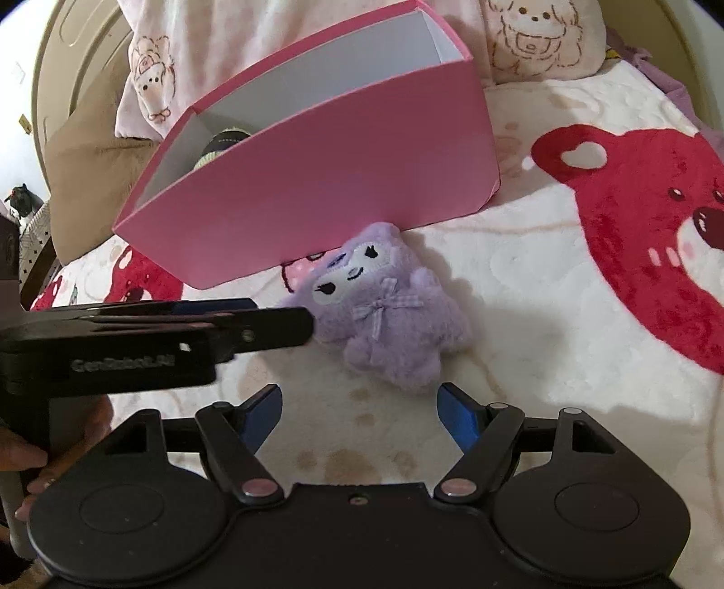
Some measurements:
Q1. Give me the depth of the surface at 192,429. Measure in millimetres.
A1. 84 millimetres, roughly.

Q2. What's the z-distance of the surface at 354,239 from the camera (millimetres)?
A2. Somewhere near 202 millimetres.

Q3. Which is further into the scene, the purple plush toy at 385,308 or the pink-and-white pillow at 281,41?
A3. The more distant is the pink-and-white pillow.

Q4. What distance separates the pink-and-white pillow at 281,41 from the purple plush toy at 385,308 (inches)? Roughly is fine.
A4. My estimate is 13 inches.

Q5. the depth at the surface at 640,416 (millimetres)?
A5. That's 111 millimetres.

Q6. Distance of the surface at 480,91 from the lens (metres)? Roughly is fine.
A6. About 0.13 metres.

